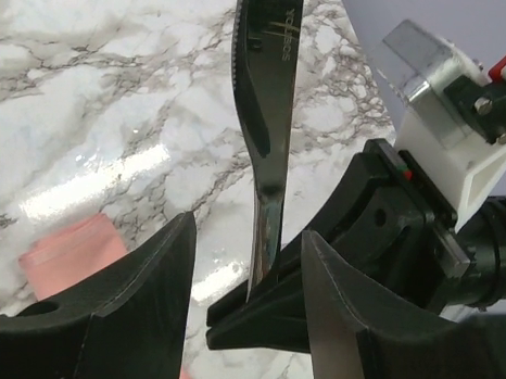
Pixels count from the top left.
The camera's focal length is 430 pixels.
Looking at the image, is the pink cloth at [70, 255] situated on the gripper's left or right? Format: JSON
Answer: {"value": "left"}
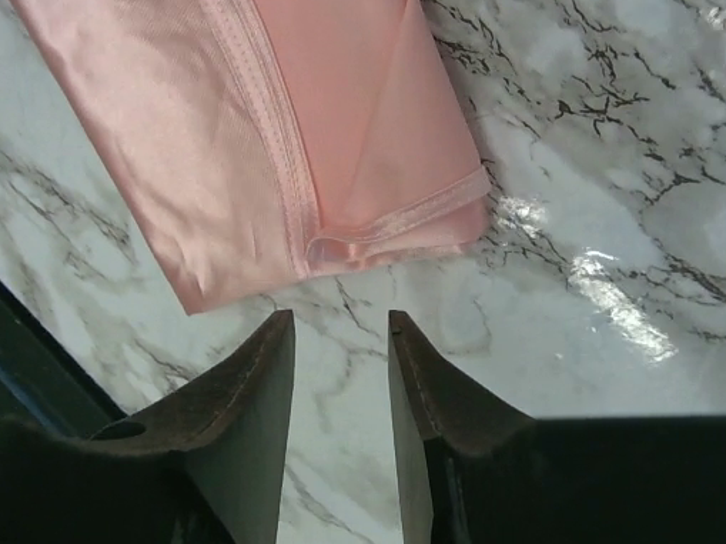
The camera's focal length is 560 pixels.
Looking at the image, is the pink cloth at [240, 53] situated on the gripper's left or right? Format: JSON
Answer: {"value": "left"}
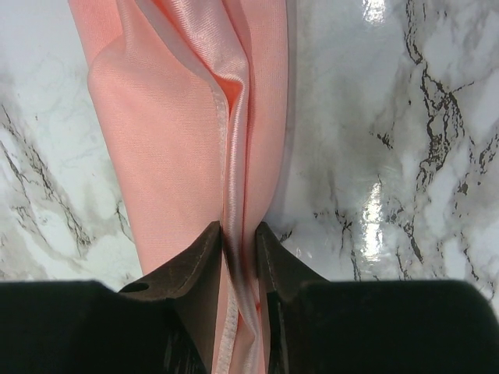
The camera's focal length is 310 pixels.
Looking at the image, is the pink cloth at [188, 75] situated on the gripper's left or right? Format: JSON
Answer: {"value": "left"}
